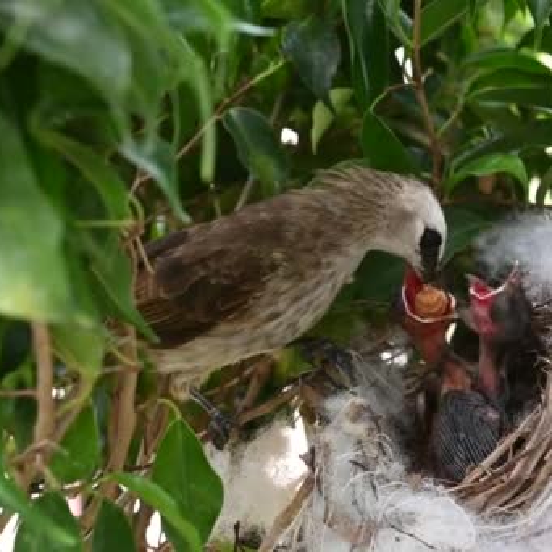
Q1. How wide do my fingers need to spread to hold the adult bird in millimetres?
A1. The adult bird measures 51 millimetres across.

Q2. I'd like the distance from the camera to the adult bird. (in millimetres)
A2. The camera is separated from the adult bird by 780 millimetres.

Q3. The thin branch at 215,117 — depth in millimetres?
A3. From the lens, the thin branch at 215,117 is about 689 millimetres away.

